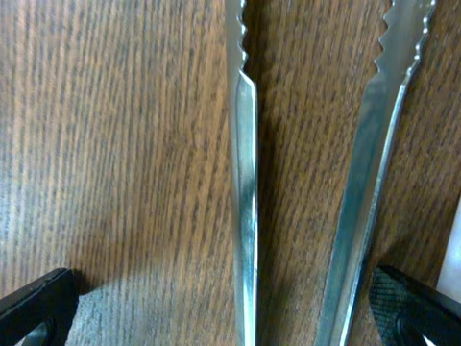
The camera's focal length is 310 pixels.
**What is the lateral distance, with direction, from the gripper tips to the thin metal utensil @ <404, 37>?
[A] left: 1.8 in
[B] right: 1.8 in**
B

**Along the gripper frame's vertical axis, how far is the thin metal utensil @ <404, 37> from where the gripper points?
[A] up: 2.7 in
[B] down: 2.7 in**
A

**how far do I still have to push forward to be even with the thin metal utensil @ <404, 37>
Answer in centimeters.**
1.2 cm

